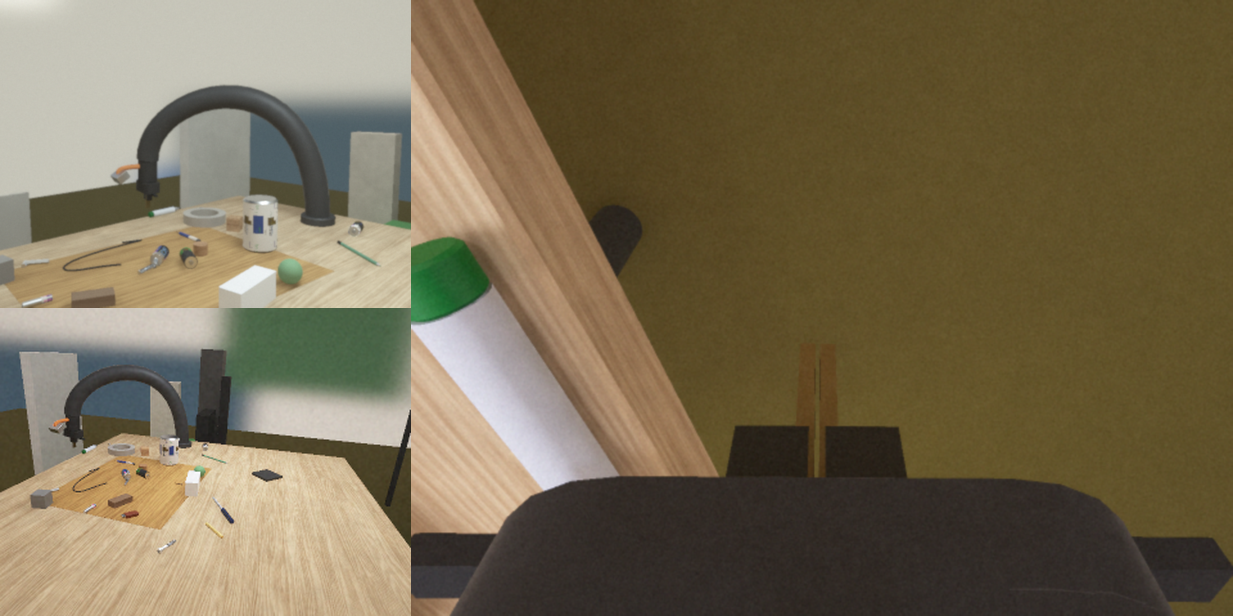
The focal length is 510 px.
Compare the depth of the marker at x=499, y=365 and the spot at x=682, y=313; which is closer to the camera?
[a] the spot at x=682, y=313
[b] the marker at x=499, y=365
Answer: [b] the marker at x=499, y=365
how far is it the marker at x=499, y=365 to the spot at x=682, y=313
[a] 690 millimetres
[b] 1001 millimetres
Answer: [b] 1001 millimetres
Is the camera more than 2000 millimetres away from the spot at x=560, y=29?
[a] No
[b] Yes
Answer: [a] No
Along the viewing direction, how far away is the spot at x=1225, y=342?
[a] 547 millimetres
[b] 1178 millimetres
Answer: [b] 1178 millimetres
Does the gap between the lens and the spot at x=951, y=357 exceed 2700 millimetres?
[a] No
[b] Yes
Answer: [a] No
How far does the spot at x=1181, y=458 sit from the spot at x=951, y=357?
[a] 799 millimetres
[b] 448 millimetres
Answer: [a] 799 millimetres
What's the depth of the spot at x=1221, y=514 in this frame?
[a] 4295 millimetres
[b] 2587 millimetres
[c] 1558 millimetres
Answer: [c] 1558 millimetres
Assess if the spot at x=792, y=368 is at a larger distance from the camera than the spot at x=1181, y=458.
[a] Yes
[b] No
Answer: [b] No
